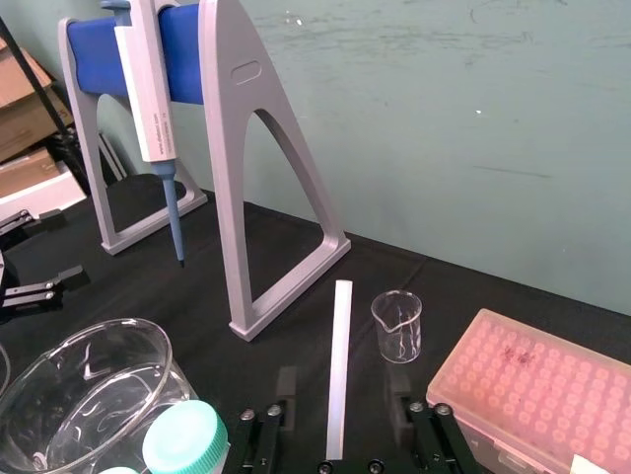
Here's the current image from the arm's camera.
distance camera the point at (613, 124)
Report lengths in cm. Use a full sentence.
From where the picture was taken, the point at (613, 124) is about 46.8 centimeters away.

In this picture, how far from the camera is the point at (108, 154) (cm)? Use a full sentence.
From where the picture was taken, the point at (108, 154) is about 147.0 centimeters away.

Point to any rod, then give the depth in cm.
(340, 337), 16.6 centimeters

